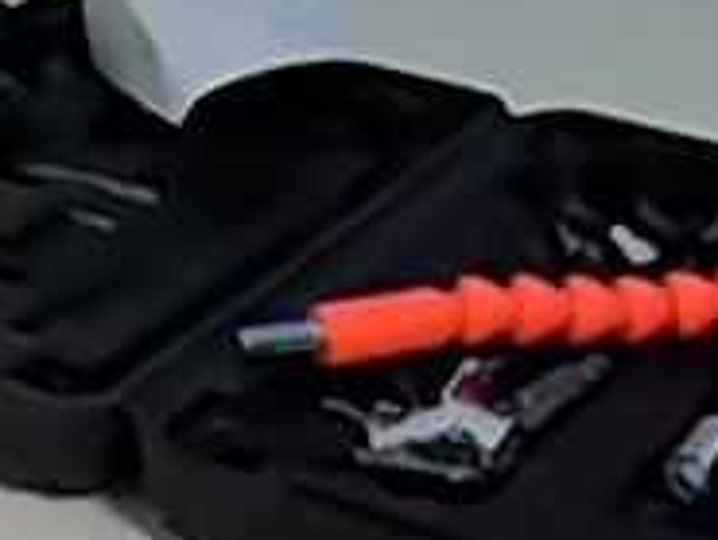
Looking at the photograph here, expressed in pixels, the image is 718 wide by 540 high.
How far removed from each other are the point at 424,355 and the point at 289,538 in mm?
76

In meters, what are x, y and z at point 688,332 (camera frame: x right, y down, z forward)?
(0.077, 0.014, 0.512)

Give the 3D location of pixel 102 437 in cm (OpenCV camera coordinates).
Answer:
(-5.5, 3.6, 46.4)

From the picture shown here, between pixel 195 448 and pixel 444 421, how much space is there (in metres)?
0.06

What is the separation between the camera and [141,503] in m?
0.47

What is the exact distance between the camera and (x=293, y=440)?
1.526 ft

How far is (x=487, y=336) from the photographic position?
49.8cm

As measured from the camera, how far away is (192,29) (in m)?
0.62

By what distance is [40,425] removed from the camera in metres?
0.47

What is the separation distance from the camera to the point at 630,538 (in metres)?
0.46

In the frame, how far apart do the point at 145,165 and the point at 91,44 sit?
8.7 cm

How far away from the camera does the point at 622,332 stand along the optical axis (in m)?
0.51

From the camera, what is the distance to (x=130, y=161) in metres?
0.61

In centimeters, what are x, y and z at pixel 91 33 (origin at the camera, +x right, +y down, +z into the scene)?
(-8.3, -7.3, 67.0)

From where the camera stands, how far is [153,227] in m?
0.59

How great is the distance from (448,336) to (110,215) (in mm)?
129
